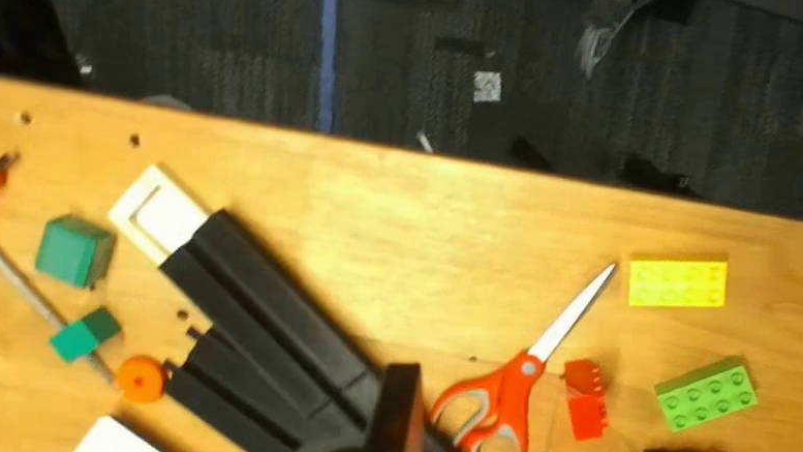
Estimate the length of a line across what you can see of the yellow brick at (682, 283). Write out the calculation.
True size ≈ 6.5 cm
Edges: (628, 282), (725, 284)
Size in pixels = √((725 − 628)² + (284 − 282)²) = 97 px
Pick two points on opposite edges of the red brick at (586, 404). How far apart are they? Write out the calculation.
True size ≈ 5.6 cm
Edges: (580, 360), (591, 439)
Size in pixels = √((591 − 580)² + (439 − 360)²) = 80 px
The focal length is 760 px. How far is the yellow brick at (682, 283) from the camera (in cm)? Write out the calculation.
Depth = focal length × true size ÷ size in pixels = 760 × 6.5 ÷ 97 = 50.9 cm
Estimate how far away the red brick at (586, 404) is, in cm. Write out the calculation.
Depth = focal length × true size ÷ size in pixels = 760 × 5.6 ÷ 80 = 53.2 cm
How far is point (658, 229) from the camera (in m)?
0.522
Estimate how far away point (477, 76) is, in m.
1.362
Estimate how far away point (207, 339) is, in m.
0.564
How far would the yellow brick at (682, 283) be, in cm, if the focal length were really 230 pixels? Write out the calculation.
Depth = focal length × true size ÷ size in pixels = 230 × 6.5 ÷ 97 = 15.4 cm
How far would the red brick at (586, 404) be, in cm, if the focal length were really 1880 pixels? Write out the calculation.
Depth = focal length × true size ÷ size in pixels = 1880 × 5.6 ÷ 80 = 131.6 cm
